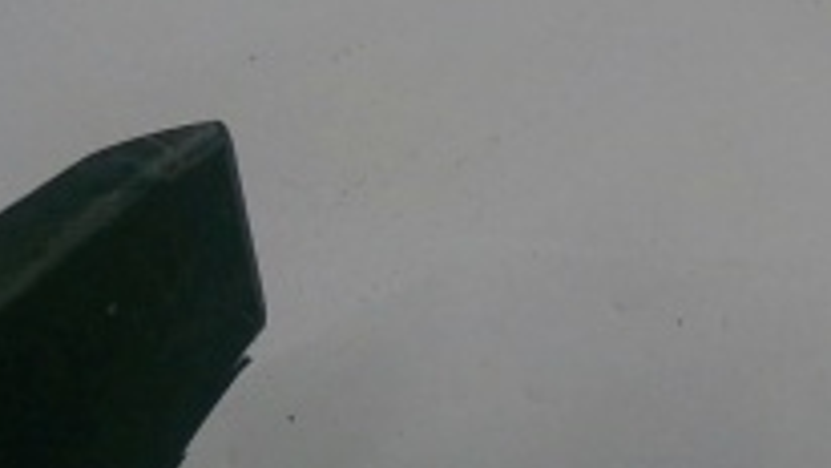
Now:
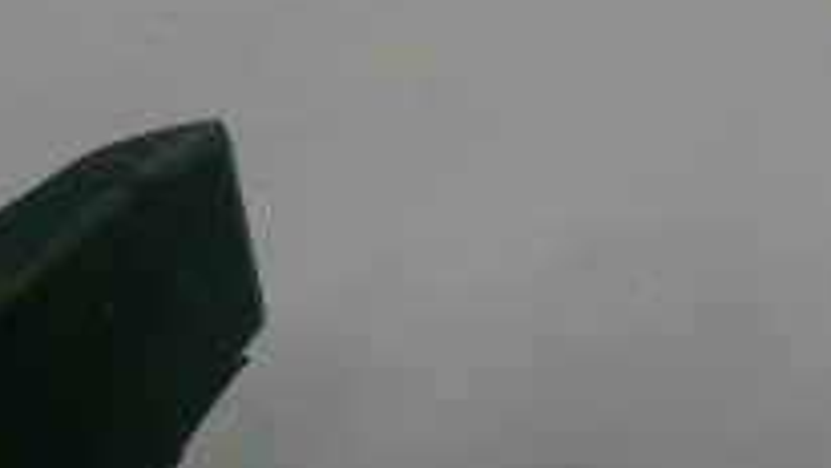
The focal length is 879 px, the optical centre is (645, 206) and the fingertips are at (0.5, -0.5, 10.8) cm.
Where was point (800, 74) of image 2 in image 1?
out of view
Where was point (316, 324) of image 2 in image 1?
[395, 353]
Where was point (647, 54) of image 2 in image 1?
[691, 103]
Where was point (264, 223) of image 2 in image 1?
[342, 256]
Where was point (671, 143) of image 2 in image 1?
[714, 188]
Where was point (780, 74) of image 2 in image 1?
[816, 125]
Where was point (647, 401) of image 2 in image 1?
[696, 429]
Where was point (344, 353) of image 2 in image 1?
[420, 379]
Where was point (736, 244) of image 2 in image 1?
[775, 285]
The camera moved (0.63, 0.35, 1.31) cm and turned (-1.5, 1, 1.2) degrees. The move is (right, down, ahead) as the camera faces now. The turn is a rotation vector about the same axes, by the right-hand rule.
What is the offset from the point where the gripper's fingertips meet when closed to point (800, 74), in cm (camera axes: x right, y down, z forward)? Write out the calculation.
Same point in image 1: out of view, so can't triangulate
Depth by eye ≈ 18.7 cm
Right of the camera = (x - centre x) * depth / focal length = (800 - 645) * 18.7 / 879 = 3.3 cm
Down from the camera = (y - centre y) * depth / focal length = (74 - 206) * 18.7 / 879 = -2.8 cm
From the fingertips = (right, down, depth) - fingertips = (3.3, -2.8, 18.7) - (0.5, -0.5, 10.8) = (2.8, -2.3, 7.9) cm
Would closing now pinch that exact spot? no
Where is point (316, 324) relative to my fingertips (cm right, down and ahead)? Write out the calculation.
Same point in image 1: (395, 353)
Lens distortion: small
With the camera's turn undone = (395, 353) rotated by (1.5, -1, -1.2) degrees = (382, 335)
Shift in x = 382 - 316 = 66 px
Pixels from centre = 382 - 645 = -263 px
Depth = (focal length * move right - pixels from centre * move ahead) / shift = (879 * 0.63 - (-263) * 1.31) / 66 = (553.77 - (-344.53)) / 66 = 898.3 / 66 = 13.6 cm
Right of the camera = (x - centre x) * depth / focal length = (316 - 645) * 13.6 / 879 = -5.1 cm
Down from the camera = (y - centre y) * depth / focal length = (324 - 206) * 13.6 / 879 = 1.8 cm
From the fingertips = (right, down, depth) - fingertips = (-5.1, 1.8, 13.6) - (0.5, -0.5, 10.8) = (-5.6, 2.3, 2.8) cm
Would closing now pinch that exact spot? no
